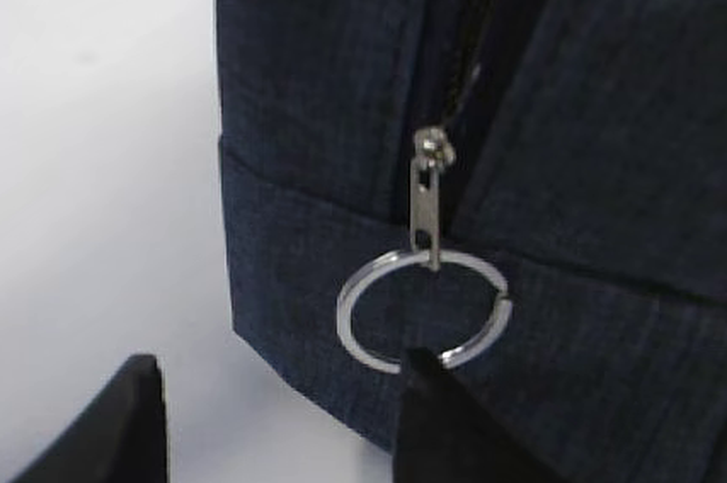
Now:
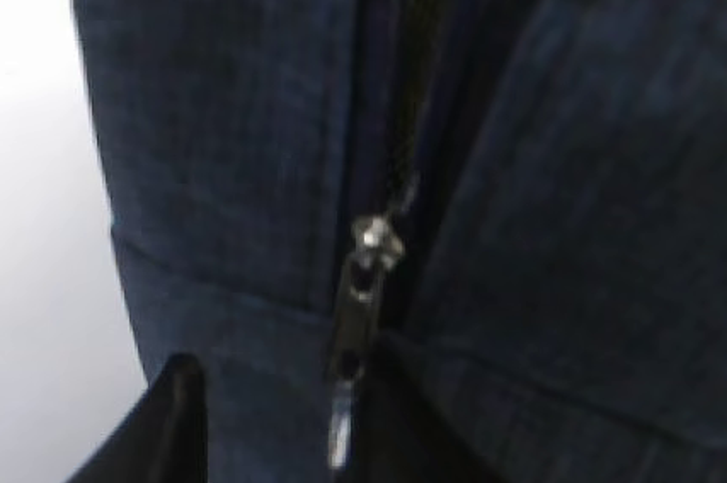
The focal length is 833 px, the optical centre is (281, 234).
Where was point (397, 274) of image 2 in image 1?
[448, 177]
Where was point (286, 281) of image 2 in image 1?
[362, 185]
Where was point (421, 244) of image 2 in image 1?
[473, 144]
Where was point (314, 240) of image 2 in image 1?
[385, 148]
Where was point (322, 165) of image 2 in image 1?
[394, 84]
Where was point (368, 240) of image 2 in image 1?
[427, 146]
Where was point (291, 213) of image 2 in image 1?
[368, 126]
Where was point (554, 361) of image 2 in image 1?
[572, 234]
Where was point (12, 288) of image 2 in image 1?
[104, 246]
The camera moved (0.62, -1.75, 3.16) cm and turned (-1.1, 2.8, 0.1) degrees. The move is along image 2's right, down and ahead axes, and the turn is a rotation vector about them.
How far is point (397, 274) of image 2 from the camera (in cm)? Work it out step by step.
Match in image 1: (448, 177)
Lens distortion: small
Without the rotation = (448, 177) rotated by (1.1, -2.8, -0.1) degrees = (406, 161)
Shift in y = 161 - 274 = -113 px
Pixels from centre = 161 - 234 = -73 px
Depth = (focal length * move down - pixels from centre * move ahead) / shift = (833 * (-1.75) - (-73) * 3.16) / (-113) = (-1457.75 - (-230.68)) / (-113) = -1227.07 / (-113) = 10.9 cm
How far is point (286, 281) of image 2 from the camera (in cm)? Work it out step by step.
Match in image 1: (362, 185)
Lens distortion: small
Without the rotation = (362, 185) rotated by (1.1, -2.8, -0.1) degrees = (321, 169)
Shift in y = 169 - 281 = -112 px
Pixels from centre = 169 - 234 = -65 px
Depth = (focal length * move down - pixels from centre * move ahead) / shift = (833 * (-1.75) - (-65) * 3.16) / (-112) = (-1457.75 - (-205.4)) / (-112) = -1252.35 / (-112) = 11.2 cm
